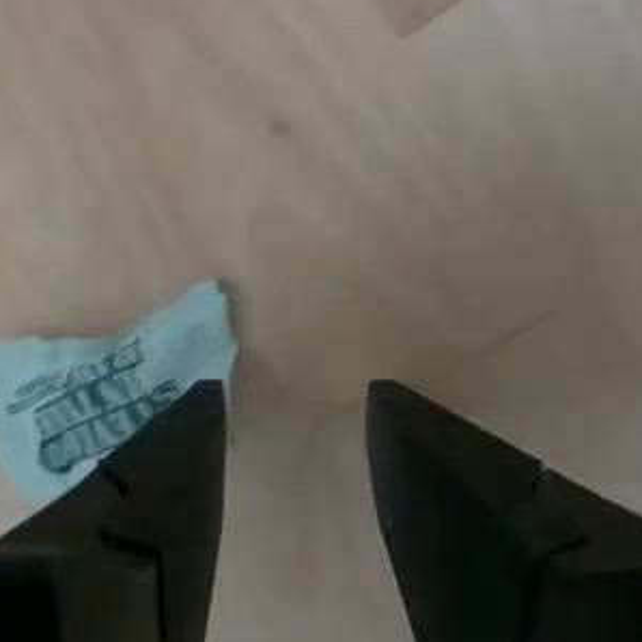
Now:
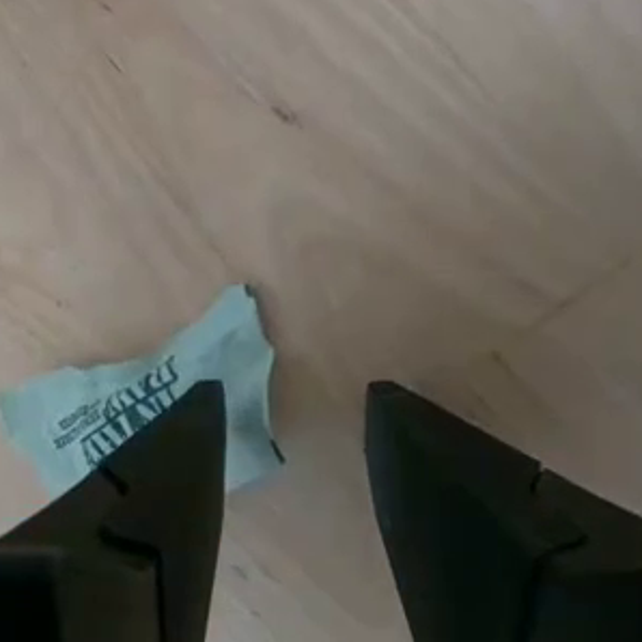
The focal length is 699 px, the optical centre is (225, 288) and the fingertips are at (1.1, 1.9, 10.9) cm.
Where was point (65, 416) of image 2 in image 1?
[22, 385]
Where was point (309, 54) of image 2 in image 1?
[309, 75]
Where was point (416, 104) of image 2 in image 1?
[400, 138]
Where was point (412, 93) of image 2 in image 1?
[398, 127]
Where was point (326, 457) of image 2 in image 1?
[281, 445]
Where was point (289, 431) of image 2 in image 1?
[246, 420]
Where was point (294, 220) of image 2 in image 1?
[272, 227]
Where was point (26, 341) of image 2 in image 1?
out of view
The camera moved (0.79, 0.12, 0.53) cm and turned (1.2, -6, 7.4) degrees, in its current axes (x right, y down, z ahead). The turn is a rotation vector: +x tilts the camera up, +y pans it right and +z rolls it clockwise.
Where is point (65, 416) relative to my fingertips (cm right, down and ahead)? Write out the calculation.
Same point in image 1: (22, 385)
Lens distortion: small
Corrected for the turn = (22, 385) rotated by (-1.2, 6, -7.4) degrees = (113, 418)
Parallax in x = 113 - 65 = 48 px
Pixels from centre = 113 - 225 = -112 px
Depth = (focal length * move right - pixels from centre * move ahead) / parallax = (699 * 0.79 - (-112) * 0.53) / 48 = (552.21 - (-59.36)) / 48 = 611.57 / 48 = 12.7 cm
Right of the camera = (x - centre x) * depth / focal length = (65 - 225) * 12.7 / 699 = -2.9 cm
Down from the camera = (y - centre y) * depth / focal length = (416 - 288) * 12.7 / 699 = 2.3 cm
From the fingertips = (right, down, depth) - fingertips = (-2.9, 2.3, 12.7) - (1.1, 1.9, 10.9) = (-4.0, 0.4, 1.8) cm
If I closed now, would that point be between the fingertips? maybe
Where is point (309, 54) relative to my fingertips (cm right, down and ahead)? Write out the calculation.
Same point in image 1: (309, 75)
Lens distortion: small
Corrected for the turn = (309, 75) rotated by (-1.2, 6, -7.4) degrees = (356, 74)
Parallax in x = 356 - 309 = 47 px
Pixels from centre = 356 - 225 = 131 px
Depth = (focal length * move right - pixels from centre * move ahead) / parallax = (699 * 0.79 - 131 * 0.53) / 47 = (552.21 - 69.43) / 47 = 482.78 / 47 = 10.3 cm
Right of the camera = (x - centre x) * depth / focal length = (309 - 225) * 10.3 / 699 = 1.2 cm
Down from the camera = (y - centre y) * depth / focal length = (54 - 288) * 10.3 / 699 = -3.4 cm
From the fingertips = (right, down, depth) - fingertips = (1.2, -3.4, 10.3) - (1.1, 1.9, 10.9) = (0.1, -5.3, -0.6) cm
If I closed now, would that point be between the fingertips? no
